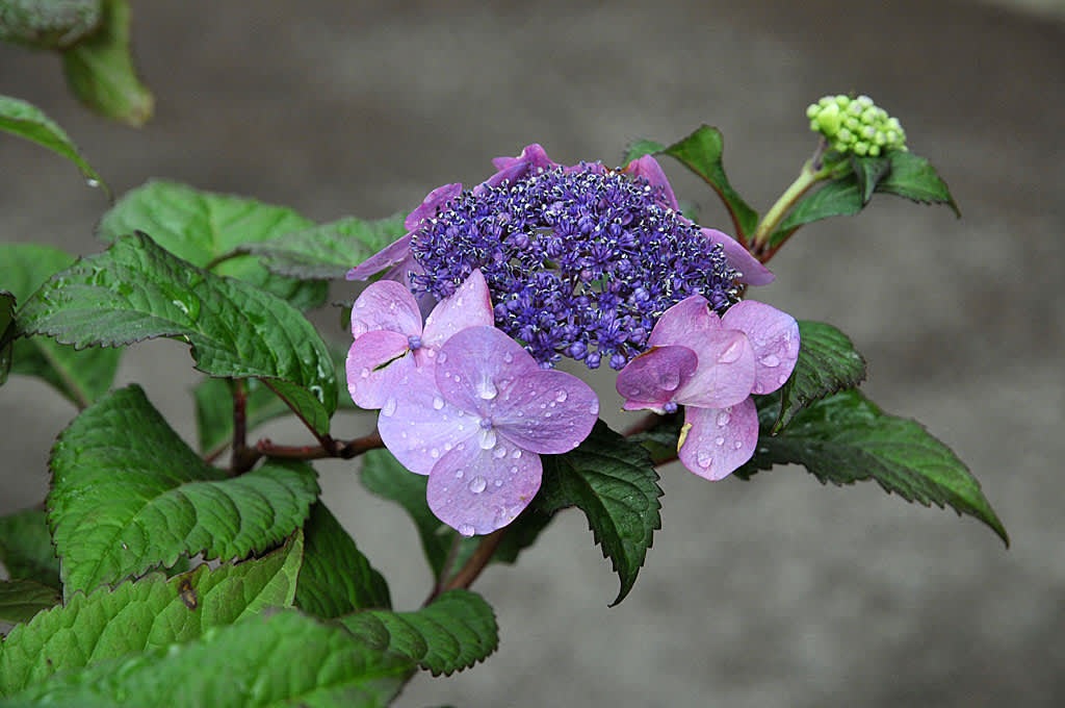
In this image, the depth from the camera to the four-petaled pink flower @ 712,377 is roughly 12.6 inches.
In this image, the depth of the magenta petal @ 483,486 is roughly 12.4 inches.
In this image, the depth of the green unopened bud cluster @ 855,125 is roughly 15.4 inches.
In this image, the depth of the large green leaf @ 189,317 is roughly 14.1 inches.
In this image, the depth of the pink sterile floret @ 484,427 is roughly 12.3 inches.
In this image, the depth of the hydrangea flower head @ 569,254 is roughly 12.8 inches.
